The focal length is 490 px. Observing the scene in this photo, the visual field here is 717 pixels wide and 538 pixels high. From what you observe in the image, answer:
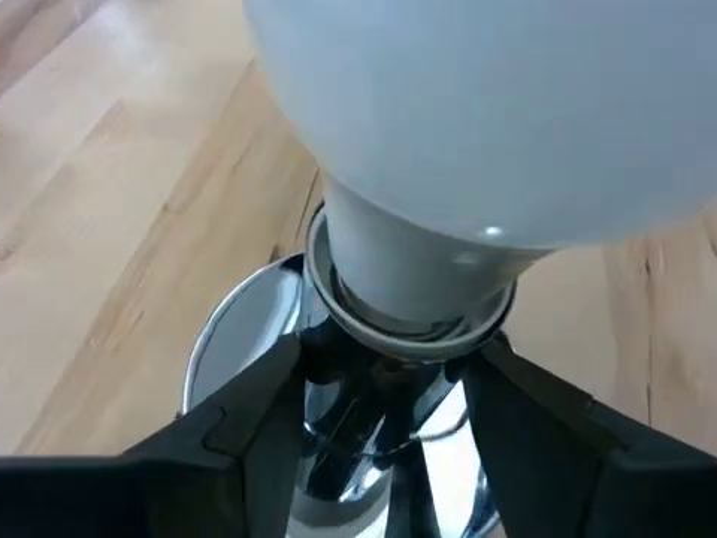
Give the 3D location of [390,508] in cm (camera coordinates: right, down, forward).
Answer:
(0.8, 6.3, 12.6)

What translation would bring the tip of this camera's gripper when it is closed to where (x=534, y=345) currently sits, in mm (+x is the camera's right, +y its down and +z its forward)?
(56, 7, 64)

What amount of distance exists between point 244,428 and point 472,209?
4.0 cm

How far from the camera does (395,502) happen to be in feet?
0.41

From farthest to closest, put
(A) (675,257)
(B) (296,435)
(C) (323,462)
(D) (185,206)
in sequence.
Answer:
1. (A) (675,257)
2. (D) (185,206)
3. (C) (323,462)
4. (B) (296,435)

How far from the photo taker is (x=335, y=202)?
6.9 centimetres

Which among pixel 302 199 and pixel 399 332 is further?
pixel 302 199

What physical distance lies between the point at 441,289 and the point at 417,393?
40mm

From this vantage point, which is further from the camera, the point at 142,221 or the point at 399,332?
the point at 142,221

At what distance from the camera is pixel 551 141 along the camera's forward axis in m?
0.05

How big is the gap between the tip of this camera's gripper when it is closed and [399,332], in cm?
2.4

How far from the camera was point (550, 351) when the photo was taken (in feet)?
0.57

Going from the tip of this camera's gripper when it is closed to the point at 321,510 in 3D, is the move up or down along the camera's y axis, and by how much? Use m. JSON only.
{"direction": "down", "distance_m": 0.042}

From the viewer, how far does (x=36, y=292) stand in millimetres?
154

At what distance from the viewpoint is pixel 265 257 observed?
0.581ft

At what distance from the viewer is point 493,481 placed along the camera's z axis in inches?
3.45

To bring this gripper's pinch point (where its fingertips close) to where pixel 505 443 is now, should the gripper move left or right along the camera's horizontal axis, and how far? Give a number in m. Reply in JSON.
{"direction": "right", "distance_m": 0.019}

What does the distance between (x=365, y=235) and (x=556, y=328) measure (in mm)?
136

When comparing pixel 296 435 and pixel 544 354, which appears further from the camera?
pixel 544 354

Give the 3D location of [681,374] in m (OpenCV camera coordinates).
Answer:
(0.117, 0.038, 0.177)

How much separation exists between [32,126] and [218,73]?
87 mm

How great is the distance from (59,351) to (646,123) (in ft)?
0.52

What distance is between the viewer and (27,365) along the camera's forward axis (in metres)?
0.14

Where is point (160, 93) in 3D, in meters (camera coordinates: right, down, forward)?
(-0.093, -0.082, 0.223)

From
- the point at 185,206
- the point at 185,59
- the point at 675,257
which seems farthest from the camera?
the point at 185,59

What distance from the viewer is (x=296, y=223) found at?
18.9cm

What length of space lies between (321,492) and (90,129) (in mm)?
176
